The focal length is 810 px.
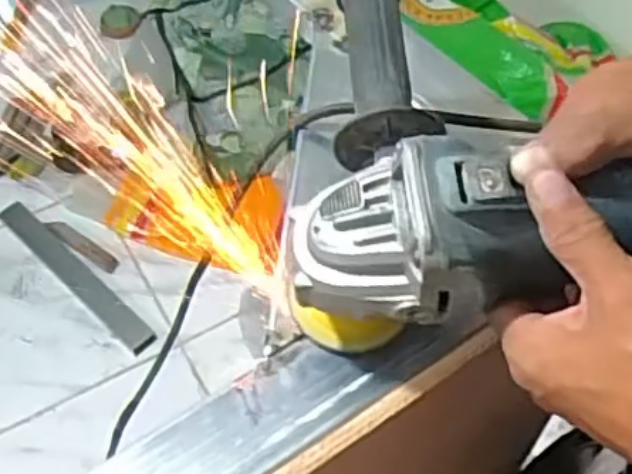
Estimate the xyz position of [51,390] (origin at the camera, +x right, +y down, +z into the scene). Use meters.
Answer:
(-0.417, 0.243, 1.259)

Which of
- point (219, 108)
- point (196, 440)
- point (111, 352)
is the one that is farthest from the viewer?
point (219, 108)

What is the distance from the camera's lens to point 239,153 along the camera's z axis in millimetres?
1495

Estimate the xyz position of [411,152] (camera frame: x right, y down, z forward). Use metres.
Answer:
(0.041, -0.036, 0.351)

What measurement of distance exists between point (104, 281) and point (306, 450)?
1052mm

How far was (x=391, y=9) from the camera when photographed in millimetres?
426

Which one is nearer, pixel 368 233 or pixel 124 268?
pixel 368 233

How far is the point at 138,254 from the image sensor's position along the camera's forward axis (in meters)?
1.416

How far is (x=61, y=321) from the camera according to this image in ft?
4.304

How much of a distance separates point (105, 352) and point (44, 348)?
0.101m

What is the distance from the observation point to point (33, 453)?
3.998ft

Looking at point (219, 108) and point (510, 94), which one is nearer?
point (510, 94)

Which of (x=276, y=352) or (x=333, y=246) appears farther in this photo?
(x=276, y=352)

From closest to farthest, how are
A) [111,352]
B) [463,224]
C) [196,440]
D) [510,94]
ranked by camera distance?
[463,224], [196,440], [510,94], [111,352]

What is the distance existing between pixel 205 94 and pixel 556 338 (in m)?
1.278

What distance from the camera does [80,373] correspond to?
127.3cm

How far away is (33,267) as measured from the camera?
1358mm

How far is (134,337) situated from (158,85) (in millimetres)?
490

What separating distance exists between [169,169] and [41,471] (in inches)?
22.12

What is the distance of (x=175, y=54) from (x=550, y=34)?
2.231ft

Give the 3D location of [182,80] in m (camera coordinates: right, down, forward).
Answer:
(-0.255, -0.300, 1.535)

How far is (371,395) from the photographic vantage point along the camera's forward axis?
1.308ft

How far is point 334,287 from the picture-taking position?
36.0 cm
